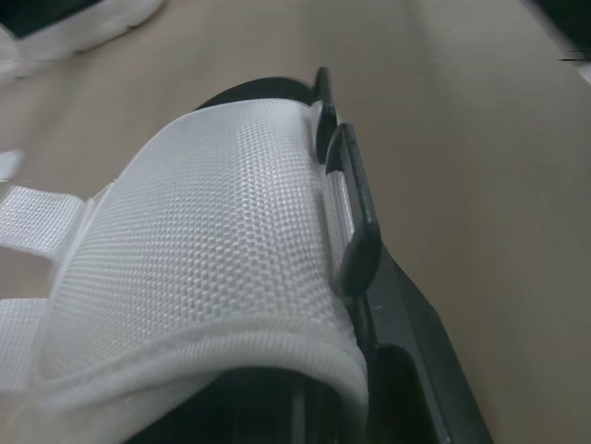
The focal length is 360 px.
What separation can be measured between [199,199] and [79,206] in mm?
82

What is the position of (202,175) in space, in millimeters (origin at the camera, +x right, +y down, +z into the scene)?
(-22, -11, 85)

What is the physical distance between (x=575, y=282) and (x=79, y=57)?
0.330 metres

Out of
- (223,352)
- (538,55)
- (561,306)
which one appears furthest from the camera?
(538,55)

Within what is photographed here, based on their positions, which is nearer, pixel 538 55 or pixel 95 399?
pixel 95 399

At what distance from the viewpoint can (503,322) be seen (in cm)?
10.1

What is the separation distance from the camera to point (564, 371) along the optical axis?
0.298ft

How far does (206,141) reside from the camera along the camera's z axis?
9.9 cm

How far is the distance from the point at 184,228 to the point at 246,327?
0.083 feet

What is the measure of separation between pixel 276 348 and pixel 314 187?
0.110 feet

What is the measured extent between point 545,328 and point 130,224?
4.35 inches

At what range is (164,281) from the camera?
6.8 cm

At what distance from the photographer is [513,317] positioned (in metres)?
0.101

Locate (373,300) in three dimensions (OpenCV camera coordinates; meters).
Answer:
(0.013, 0.013, 0.062)

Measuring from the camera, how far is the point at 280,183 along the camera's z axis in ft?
0.248

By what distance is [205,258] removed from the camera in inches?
2.61

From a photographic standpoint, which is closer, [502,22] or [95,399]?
[95,399]

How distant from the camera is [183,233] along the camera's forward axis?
7.3 cm

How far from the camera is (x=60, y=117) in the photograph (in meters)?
0.236

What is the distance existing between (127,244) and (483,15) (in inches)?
7.63

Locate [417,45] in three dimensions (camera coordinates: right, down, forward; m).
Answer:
(0.060, -0.087, 0.178)

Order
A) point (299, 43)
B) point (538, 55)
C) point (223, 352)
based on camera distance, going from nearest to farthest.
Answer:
point (223, 352)
point (538, 55)
point (299, 43)

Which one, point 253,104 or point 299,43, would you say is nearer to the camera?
point 253,104
